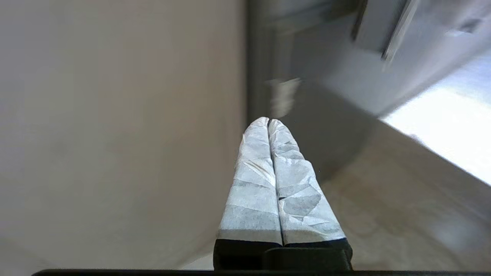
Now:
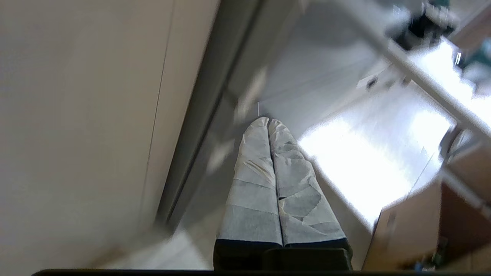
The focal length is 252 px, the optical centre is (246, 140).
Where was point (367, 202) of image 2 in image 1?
out of view
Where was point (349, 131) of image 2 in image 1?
[460, 103]
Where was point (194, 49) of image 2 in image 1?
out of view
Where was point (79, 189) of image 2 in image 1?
[160, 120]
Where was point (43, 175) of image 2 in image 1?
[129, 92]
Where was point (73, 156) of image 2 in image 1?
[149, 77]
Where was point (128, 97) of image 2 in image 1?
[184, 16]
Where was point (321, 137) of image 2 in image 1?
[420, 113]
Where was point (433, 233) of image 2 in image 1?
out of view
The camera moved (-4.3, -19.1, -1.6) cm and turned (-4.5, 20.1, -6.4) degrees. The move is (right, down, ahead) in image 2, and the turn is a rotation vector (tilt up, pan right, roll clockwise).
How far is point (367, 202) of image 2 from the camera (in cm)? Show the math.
In image 1: out of view, so can't triangulate
Estimated depth ≈ 158.5 cm
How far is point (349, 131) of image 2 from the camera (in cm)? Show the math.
In image 1: (460, 103)
Lens distortion: small
Without the rotation = (460, 103) rotated by (4.5, -20.1, 6.4) degrees = (343, 107)
Parallax in y = 107 − 131 = -24 px
Pixels from centre = 107 − 140 = -33 px
Depth = (focal length × move down − pixels from centre × move ahead) ÷ parallax = (252 × (-19.1) − (-33) × (-1.6)) ÷ (-24) = (-4813.2 − 52.8) ÷ (-24) = -4866 ÷ (-24) = 202.8 cm
